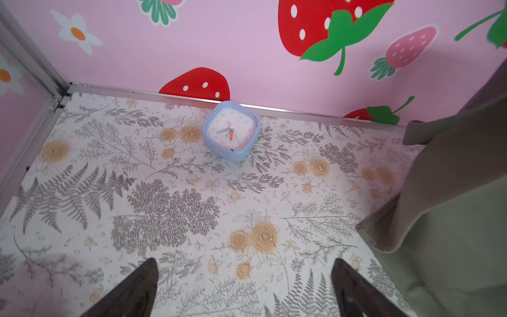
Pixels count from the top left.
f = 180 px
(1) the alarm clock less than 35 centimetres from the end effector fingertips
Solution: yes
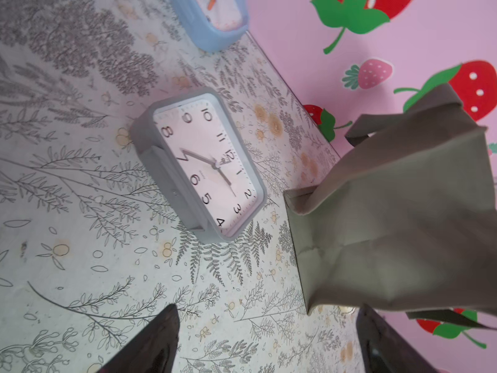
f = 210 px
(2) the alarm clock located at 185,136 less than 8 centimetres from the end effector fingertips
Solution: no
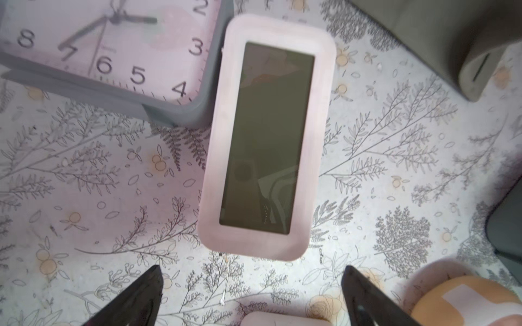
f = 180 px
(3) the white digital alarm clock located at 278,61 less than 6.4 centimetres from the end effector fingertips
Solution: no
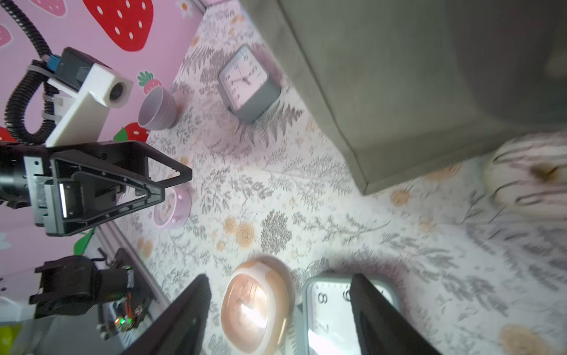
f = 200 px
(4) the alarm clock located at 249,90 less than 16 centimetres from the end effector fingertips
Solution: no
